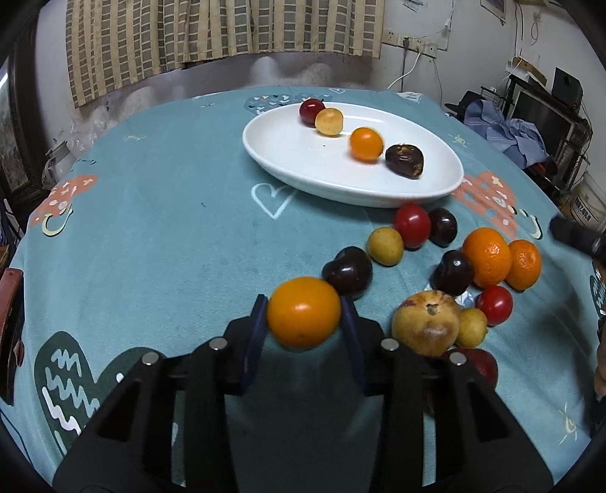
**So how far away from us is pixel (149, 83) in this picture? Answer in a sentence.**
Its depth is about 0.709 metres.

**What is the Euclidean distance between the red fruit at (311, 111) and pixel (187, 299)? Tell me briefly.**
Best guess: 0.279 metres.

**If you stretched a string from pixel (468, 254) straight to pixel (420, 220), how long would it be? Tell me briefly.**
Approximately 0.045 metres.

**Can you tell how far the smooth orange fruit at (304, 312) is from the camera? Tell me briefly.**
0.099 metres from the camera.

